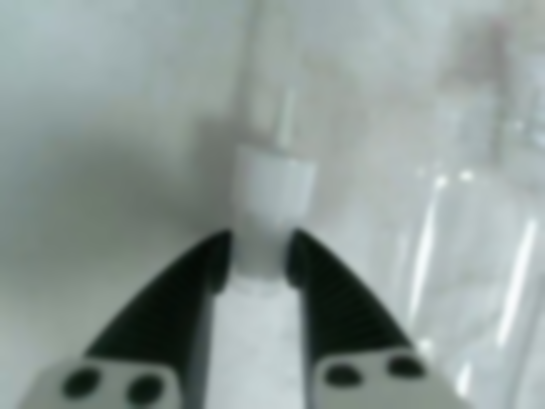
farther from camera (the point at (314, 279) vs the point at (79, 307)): the point at (79, 307)
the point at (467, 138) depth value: 15.2 centimetres
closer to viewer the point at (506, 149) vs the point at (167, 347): the point at (167, 347)
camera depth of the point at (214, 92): 13.8 centimetres
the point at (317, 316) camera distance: 9.8 centimetres
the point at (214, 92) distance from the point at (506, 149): 11.6 centimetres
